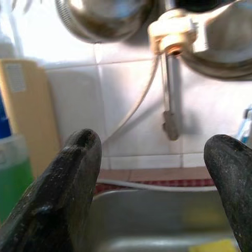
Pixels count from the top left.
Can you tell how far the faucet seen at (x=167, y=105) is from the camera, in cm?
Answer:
Looks like 47.9 cm.
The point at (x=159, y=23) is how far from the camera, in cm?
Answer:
Roughly 27.5 cm.
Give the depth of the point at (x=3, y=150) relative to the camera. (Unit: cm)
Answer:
Estimated at 30.6 cm.
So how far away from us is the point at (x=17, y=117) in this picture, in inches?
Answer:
Looks like 14.9 in.
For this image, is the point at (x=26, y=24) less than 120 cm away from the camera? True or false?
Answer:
true
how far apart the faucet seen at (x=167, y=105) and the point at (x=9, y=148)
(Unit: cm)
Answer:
32.2 cm
